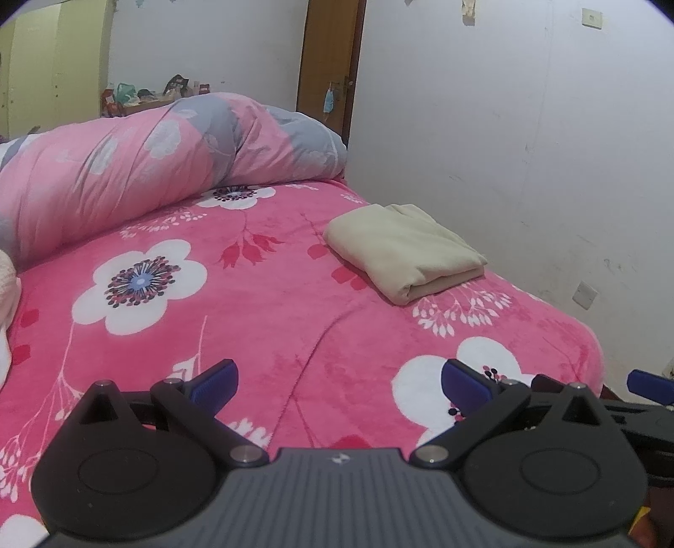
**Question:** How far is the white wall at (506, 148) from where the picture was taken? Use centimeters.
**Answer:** 101 centimeters

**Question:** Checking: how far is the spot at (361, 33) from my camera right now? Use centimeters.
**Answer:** 143 centimeters

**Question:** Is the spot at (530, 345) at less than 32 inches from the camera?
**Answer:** Yes

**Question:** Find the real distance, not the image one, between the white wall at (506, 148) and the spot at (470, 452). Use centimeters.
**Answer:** 128 centimeters

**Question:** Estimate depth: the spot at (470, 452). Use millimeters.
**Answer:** 63 millimeters

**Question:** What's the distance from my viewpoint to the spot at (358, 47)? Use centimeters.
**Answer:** 149 centimeters

